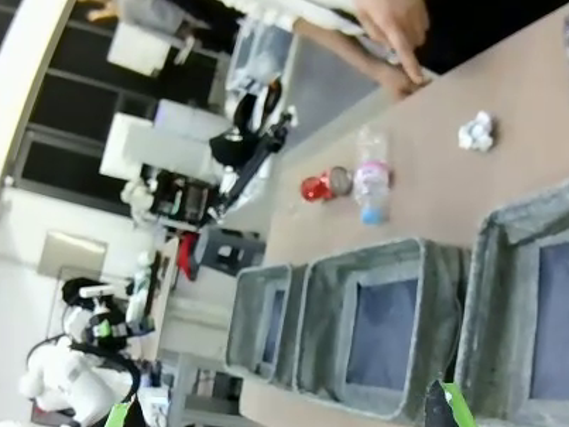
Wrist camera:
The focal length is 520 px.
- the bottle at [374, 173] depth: 802 mm
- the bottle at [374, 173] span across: 57 mm
